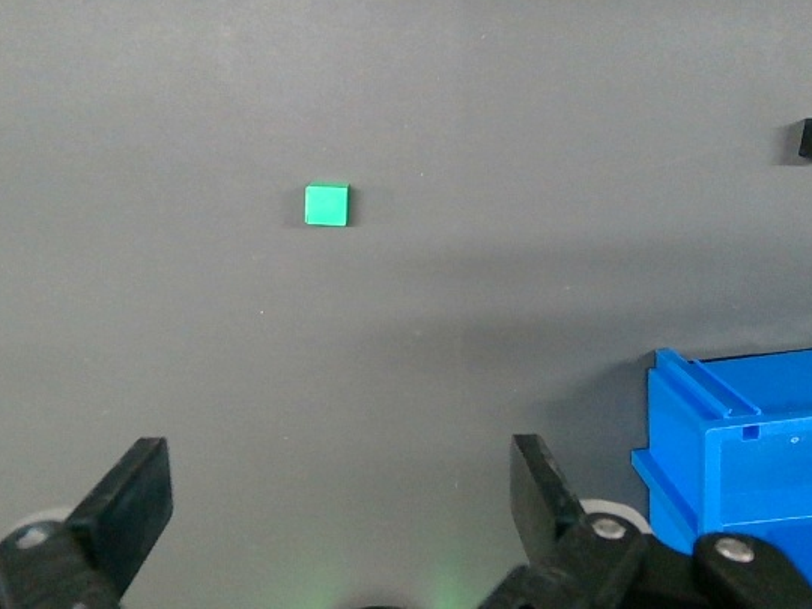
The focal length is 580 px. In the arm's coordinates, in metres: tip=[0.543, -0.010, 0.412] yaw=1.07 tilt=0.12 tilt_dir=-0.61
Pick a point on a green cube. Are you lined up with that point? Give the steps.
Green cube: pixel (325, 199)
Going straight down, the gripper lands at: (374, 228)
Gap right in the image ≈ -0.042 m
Gap up in the image ≈ 0.033 m
Image right, in the arm's axes = (cos(yaw), sin(yaw)) = (cos(1.07), sin(1.07)) = (0.480, 0.877)
Image up, in the arm's axes = (-sin(yaw), cos(yaw)) = (-0.877, 0.480)
Move = gap right × image right + gap up × image up = -0.042 × (0.480, 0.877) + 0.033 × (-0.877, 0.480) = (-0.049, -0.021) m
Goal = tip + move = (0.543, -0.010) + (-0.049, -0.021) = (0.494, -0.031) m
Length of the move = √((-0.049)² + (-0.021)²) = 0.053 m
Lined up (within 0.02 m)? 0.053 ≥ 0.02, so no
